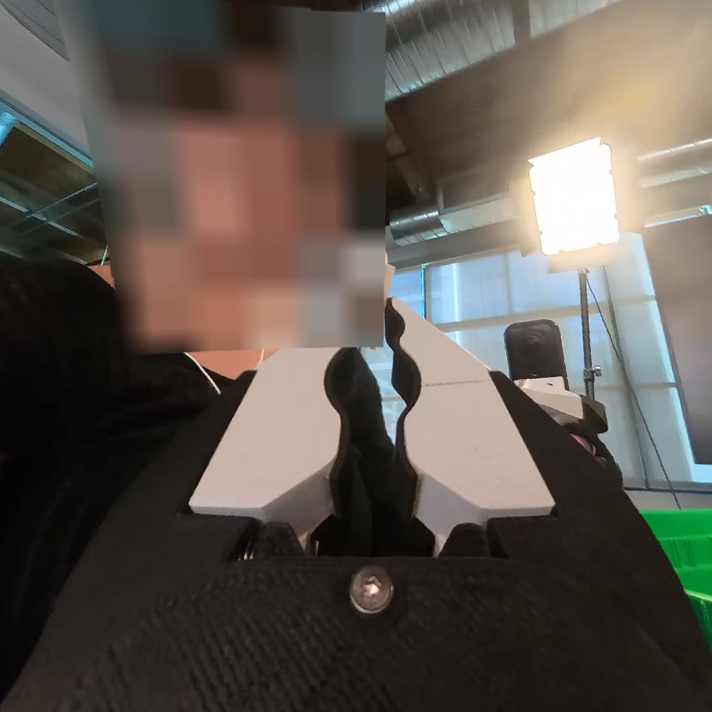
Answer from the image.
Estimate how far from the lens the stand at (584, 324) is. Roughly 1.05 m
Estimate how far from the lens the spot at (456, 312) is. Roughly 3.37 m
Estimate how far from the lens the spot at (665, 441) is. Roughly 2.44 m
